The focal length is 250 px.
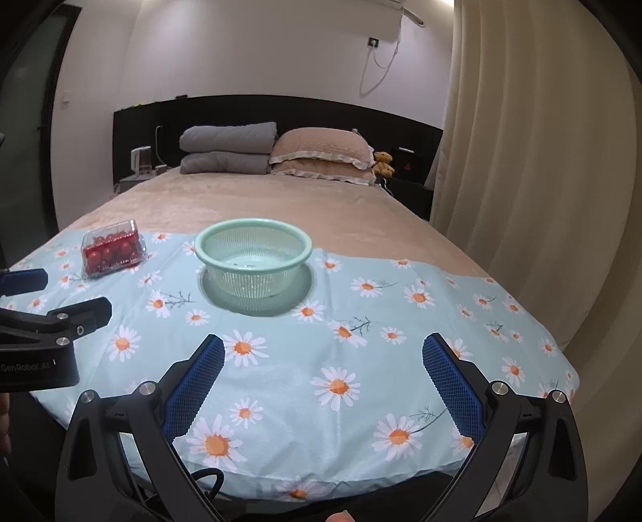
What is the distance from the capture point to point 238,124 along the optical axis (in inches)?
63.92

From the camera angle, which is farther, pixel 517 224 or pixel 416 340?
pixel 517 224

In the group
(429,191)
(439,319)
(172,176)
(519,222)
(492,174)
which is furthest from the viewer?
(429,191)

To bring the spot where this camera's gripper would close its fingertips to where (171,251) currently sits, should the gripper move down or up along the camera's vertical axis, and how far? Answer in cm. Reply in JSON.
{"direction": "up", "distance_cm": 7.2}

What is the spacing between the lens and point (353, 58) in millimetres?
1471

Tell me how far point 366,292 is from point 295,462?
1.058 ft

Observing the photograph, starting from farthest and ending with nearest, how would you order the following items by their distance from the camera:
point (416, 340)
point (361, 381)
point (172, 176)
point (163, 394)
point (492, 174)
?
1. point (172, 176)
2. point (492, 174)
3. point (416, 340)
4. point (361, 381)
5. point (163, 394)

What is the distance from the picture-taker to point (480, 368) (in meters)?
0.294

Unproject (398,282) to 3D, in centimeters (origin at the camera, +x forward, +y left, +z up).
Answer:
(49.3, -16.2, -3.2)

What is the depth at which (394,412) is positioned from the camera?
0.251m

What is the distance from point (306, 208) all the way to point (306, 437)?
769 mm

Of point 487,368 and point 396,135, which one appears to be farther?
point 396,135

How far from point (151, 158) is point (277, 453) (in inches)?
88.39

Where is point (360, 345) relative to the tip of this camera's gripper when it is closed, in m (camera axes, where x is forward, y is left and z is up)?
(0.211, -0.057, -0.077)

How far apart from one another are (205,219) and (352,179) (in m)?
1.087

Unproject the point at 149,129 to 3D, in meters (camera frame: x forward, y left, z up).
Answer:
(1.522, 1.480, 1.194)

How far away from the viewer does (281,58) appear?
1437 millimetres

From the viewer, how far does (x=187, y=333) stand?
30.8 centimetres

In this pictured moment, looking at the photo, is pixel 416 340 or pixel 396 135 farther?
pixel 396 135

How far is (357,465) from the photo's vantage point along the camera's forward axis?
0.197 m

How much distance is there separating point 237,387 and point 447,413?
0.264 metres

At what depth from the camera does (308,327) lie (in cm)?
36.5

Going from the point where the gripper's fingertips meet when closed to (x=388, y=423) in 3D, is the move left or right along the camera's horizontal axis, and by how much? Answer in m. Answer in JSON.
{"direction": "right", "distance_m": 0.078}

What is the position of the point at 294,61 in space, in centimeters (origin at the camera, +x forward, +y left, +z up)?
(146.3, 20.1, 164.1)

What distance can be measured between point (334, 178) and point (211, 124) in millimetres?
1113

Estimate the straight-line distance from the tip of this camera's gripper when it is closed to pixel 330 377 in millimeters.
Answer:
189

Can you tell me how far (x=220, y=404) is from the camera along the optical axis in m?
0.234
